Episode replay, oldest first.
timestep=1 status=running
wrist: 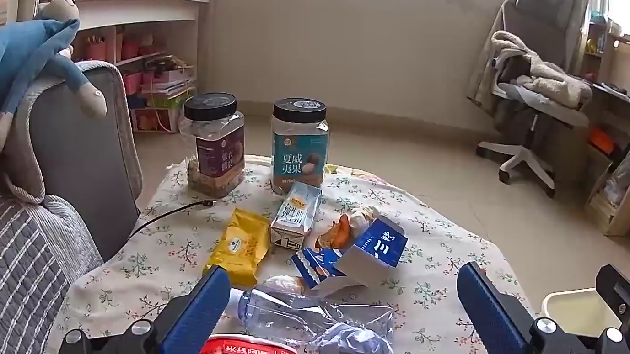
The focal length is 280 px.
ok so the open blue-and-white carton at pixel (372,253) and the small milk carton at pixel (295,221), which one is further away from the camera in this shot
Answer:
The small milk carton, I'd say.
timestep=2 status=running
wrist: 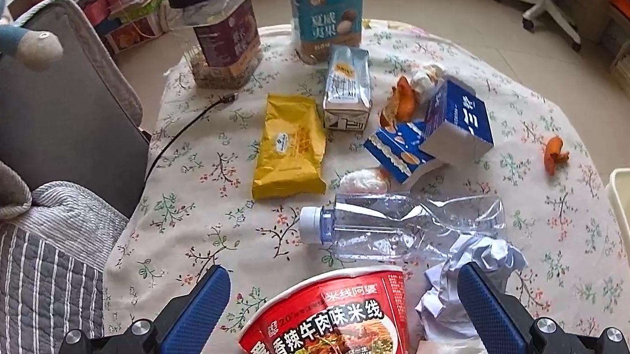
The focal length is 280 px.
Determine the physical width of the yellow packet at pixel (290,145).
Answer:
Around 7.0 cm, I'd say.
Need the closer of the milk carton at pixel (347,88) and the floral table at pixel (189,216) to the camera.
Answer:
That would be the floral table.
